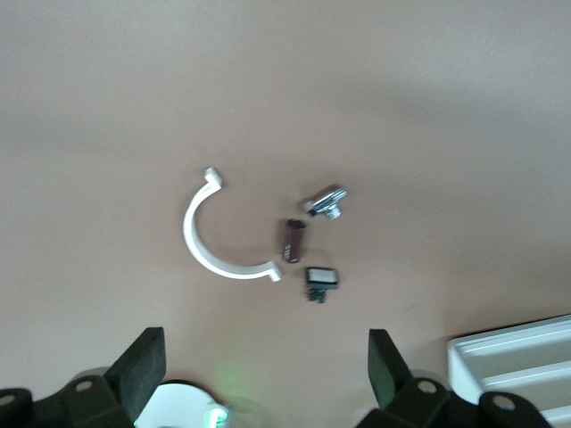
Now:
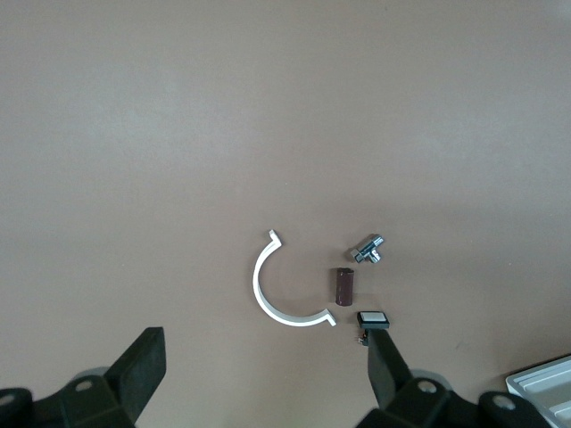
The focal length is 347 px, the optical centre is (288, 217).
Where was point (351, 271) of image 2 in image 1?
[304, 225]
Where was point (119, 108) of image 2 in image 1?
out of view
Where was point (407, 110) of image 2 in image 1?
[406, 23]
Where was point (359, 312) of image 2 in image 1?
[308, 268]
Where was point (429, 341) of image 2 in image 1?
[380, 302]
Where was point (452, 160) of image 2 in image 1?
[451, 102]
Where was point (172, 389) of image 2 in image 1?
[98, 324]
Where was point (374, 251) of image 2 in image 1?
[333, 205]
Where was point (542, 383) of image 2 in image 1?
[486, 349]
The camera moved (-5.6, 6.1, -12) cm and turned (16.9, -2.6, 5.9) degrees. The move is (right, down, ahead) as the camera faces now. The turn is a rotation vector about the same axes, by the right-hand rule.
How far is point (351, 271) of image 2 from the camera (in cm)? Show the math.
Same point in image 1: (304, 225)
Lens distortion: small
Corrected for the turn = (304, 225) rotated by (-16.9, 2.6, -5.9) degrees = (327, 329)
Shift in y = 329 - 271 = 58 px
Pixels from centre = 329 - 217 = 112 px
Depth = (focal length * move down - pixels from centre * move ahead) / shift = (347 * 6.1 - 112 * (-12)) / 58 = (2116.7 - (-1344)) / 58 = 3460.7 / 58 = 59.7 cm
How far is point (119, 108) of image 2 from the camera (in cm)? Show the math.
Same point in image 1: out of view, so can't triangulate
Depth by eye: about 55.8 cm
